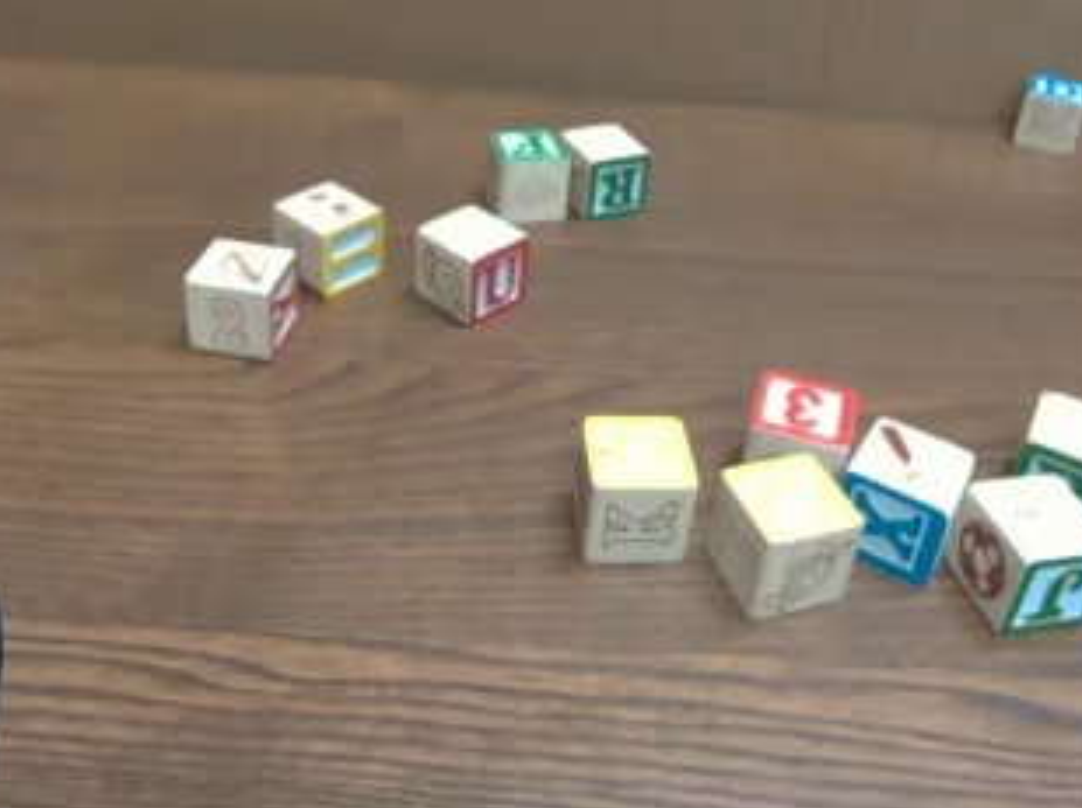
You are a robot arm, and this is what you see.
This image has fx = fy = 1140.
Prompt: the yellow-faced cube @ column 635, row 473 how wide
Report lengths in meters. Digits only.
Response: 0.032

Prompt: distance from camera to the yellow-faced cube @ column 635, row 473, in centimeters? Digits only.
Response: 31.7

